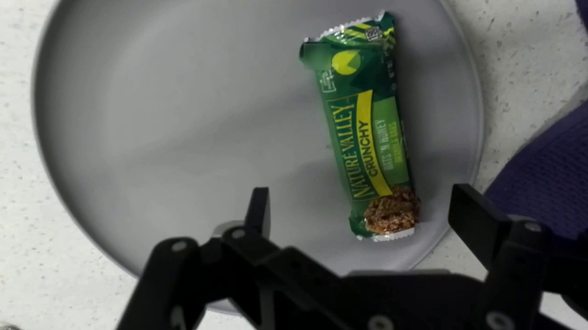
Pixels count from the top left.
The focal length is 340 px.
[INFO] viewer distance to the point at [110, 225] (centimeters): 23
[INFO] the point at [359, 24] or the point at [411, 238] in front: point at [359, 24]
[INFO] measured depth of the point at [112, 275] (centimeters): 26
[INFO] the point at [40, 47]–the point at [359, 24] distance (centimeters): 17
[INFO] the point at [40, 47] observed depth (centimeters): 18
